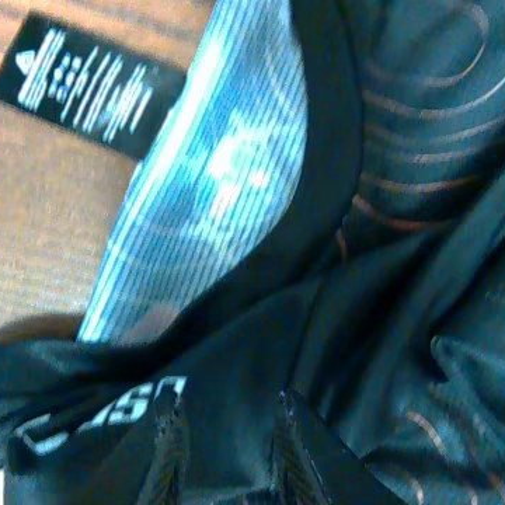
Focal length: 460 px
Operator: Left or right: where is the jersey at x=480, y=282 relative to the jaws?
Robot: right
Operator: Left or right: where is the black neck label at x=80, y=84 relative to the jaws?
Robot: left
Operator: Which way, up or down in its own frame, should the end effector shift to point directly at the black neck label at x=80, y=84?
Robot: up
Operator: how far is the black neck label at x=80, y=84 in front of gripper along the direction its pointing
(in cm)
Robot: roughly 7.2 centimeters
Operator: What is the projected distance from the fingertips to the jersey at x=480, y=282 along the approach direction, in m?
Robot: roughly 0.040 meters
